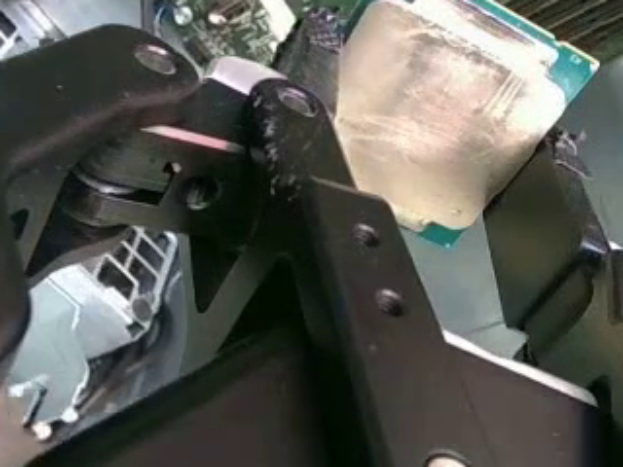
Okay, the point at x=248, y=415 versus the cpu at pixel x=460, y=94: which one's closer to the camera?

point at x=248, y=415

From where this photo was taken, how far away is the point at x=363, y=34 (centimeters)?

13.2

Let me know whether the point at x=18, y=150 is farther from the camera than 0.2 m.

no

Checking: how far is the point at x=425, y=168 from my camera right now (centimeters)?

14.8

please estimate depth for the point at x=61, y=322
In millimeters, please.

342

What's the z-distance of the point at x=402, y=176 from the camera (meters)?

0.150

